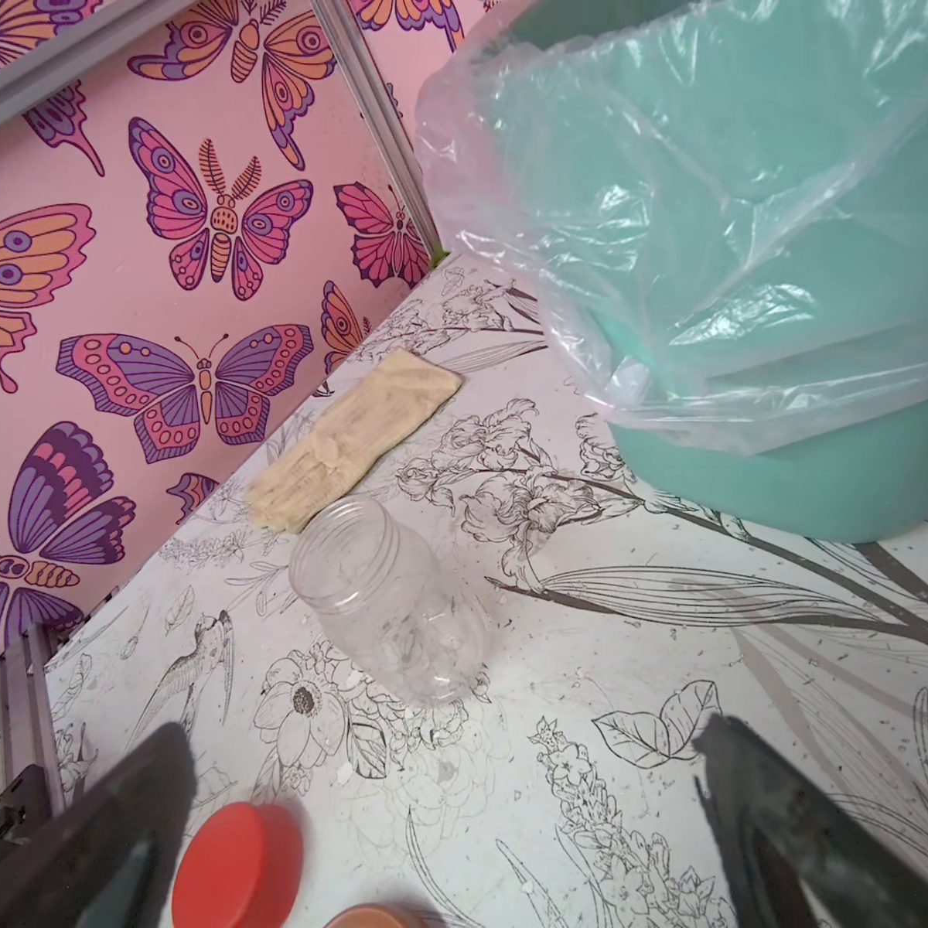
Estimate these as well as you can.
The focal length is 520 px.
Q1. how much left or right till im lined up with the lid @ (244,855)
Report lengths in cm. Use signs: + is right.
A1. -11.6

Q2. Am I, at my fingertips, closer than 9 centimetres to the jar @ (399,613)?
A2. no

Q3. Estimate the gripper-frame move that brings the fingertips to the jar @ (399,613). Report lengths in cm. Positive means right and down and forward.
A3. (-2.6, 10.4, 14.8)

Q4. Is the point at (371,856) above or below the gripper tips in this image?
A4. below

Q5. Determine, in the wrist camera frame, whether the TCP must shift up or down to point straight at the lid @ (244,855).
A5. down

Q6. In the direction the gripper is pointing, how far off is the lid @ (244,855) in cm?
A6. 10.7

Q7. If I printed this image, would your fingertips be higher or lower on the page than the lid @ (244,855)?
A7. higher

